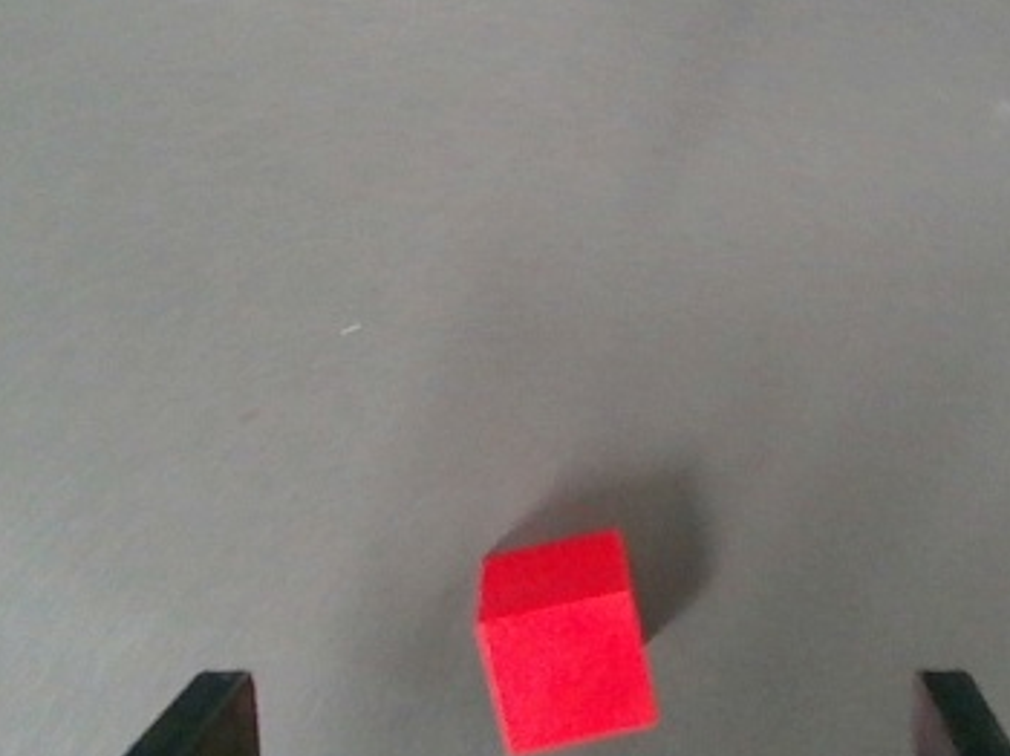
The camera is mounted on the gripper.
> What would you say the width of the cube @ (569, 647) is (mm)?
Looks like 35 millimetres.
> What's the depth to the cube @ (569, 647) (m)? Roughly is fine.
I'd say 0.24 metres.
